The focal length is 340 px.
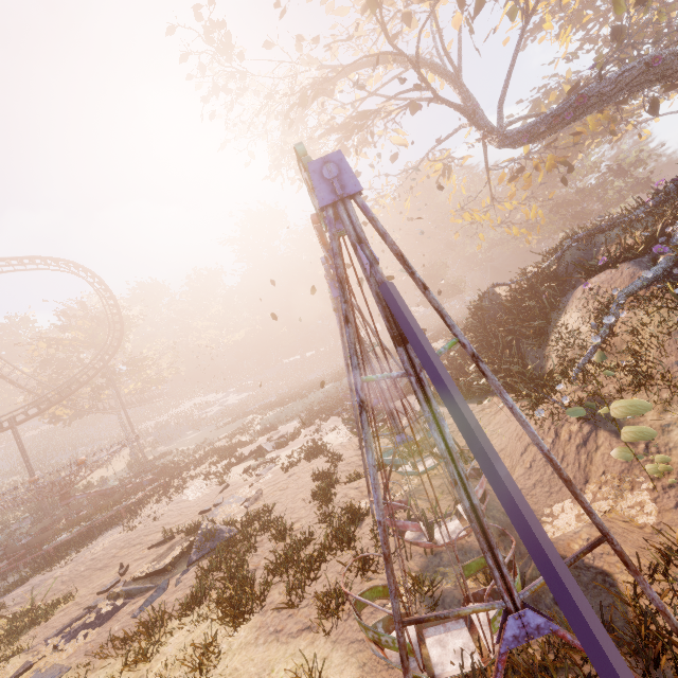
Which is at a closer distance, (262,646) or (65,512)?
(262,646)

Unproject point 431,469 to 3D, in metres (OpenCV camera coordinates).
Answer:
(2.87, 4.05, 10.50)

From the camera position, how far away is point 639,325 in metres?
9.10

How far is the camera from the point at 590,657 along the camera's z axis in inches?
57.9

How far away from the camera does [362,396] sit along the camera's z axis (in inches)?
121

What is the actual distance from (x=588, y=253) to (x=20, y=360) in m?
103

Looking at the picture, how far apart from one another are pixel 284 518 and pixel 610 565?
8.89 m

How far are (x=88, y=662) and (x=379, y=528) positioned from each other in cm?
989

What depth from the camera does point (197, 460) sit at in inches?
1089

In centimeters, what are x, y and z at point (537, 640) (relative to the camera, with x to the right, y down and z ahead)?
(256, 389, 438)

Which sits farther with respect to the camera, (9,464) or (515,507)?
(9,464)

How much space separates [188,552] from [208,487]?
859cm

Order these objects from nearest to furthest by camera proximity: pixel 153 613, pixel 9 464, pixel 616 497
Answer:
pixel 616 497 < pixel 153 613 < pixel 9 464

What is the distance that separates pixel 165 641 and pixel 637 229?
19.2m

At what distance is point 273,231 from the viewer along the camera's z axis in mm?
79062

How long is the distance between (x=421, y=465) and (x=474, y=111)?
18926mm

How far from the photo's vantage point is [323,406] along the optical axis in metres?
29.4

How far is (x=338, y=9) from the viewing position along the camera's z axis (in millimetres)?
18109

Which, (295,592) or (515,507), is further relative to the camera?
(295,592)

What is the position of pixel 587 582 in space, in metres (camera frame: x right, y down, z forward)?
(3.82, 3.74, 5.22)

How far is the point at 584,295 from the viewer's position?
1177cm

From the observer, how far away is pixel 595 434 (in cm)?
798

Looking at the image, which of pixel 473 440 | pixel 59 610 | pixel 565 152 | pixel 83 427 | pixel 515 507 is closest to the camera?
pixel 515 507
